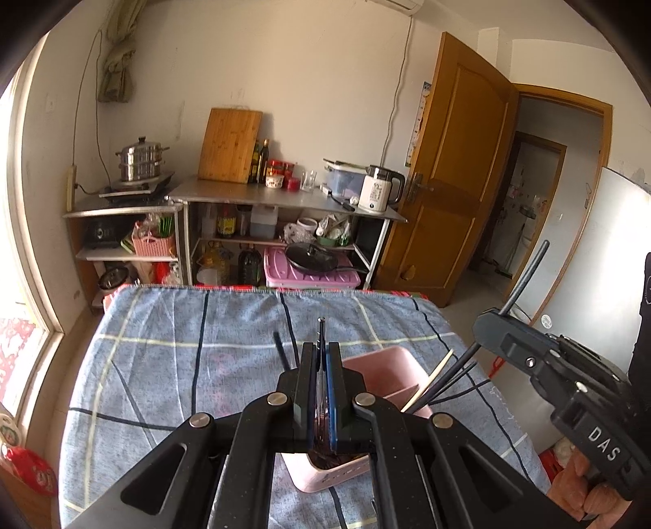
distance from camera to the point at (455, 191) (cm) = 135
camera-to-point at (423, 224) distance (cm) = 144
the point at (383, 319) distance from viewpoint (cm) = 54
